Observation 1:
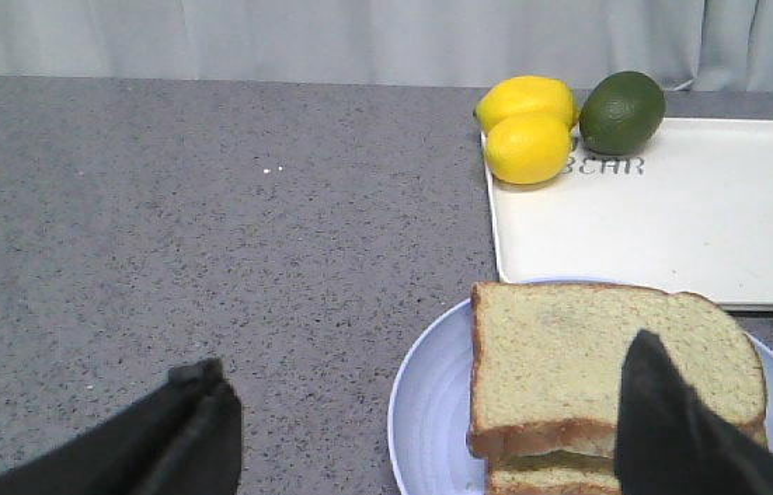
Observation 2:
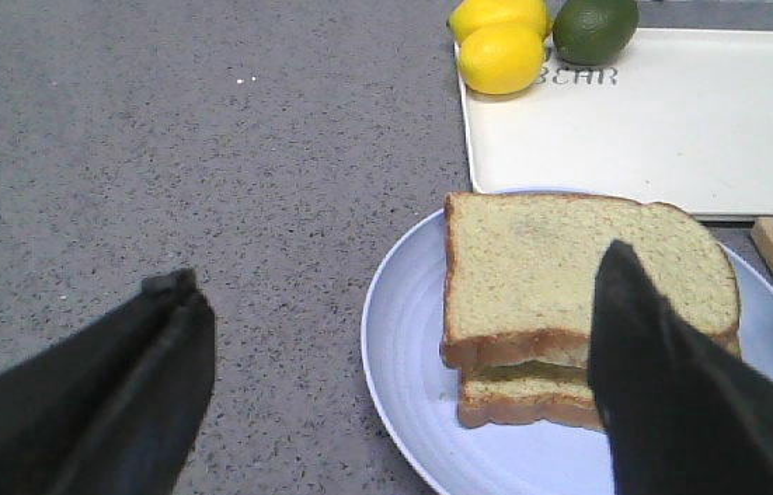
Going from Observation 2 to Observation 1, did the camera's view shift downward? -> no
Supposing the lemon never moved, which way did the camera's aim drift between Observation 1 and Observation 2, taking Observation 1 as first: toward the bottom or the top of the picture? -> the bottom
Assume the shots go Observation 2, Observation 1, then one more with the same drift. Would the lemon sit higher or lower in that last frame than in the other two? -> lower
